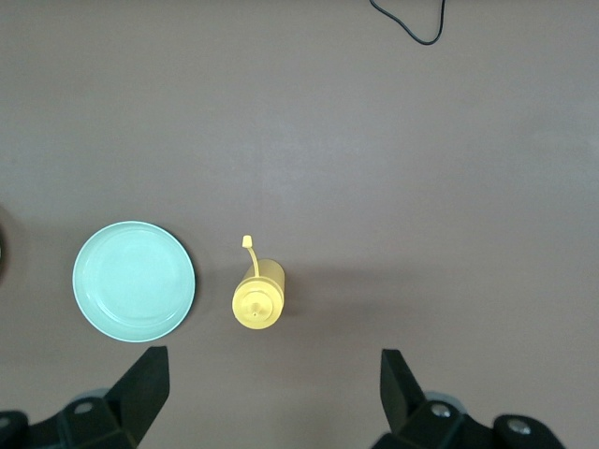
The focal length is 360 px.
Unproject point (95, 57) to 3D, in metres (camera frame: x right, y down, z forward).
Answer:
(-0.335, -0.275, 0.583)

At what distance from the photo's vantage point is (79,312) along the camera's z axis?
61.0cm

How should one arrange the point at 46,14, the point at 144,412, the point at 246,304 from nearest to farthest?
1. the point at 144,412
2. the point at 246,304
3. the point at 46,14

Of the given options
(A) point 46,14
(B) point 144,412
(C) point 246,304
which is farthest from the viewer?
(A) point 46,14

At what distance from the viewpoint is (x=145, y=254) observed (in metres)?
0.59

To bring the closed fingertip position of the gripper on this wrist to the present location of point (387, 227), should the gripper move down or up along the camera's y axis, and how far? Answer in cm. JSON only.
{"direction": "up", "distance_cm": 5.7}

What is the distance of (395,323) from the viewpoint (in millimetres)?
609

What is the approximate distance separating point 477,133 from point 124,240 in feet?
1.99

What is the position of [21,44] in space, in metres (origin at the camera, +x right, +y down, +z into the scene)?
(-0.454, -0.294, 0.582)

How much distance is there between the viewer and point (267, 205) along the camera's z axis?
1.960 feet

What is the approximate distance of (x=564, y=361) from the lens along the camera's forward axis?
2.012ft

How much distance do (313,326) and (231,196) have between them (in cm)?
25.6

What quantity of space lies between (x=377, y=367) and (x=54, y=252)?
0.58m

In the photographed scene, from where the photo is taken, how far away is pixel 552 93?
58.6cm

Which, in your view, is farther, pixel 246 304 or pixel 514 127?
pixel 514 127

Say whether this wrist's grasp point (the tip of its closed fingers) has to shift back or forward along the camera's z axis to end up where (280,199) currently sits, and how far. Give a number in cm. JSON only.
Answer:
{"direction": "forward", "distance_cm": 43.3}

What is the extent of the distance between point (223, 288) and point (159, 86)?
34.8 centimetres

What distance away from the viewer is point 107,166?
1.950 feet

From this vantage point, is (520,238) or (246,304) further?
(520,238)

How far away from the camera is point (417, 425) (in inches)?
3.90

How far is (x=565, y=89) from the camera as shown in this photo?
1.920 feet

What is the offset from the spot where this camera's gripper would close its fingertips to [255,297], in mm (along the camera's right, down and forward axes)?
(-44, 26, 269)

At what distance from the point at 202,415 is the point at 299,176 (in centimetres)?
44.3

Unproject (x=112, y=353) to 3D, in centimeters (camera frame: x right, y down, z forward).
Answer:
(-32.4, 21.7, 61.4)

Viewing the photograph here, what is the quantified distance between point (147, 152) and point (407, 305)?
1.642ft

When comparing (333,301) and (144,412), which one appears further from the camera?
(333,301)

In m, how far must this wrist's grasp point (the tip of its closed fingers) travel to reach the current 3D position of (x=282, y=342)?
0.47
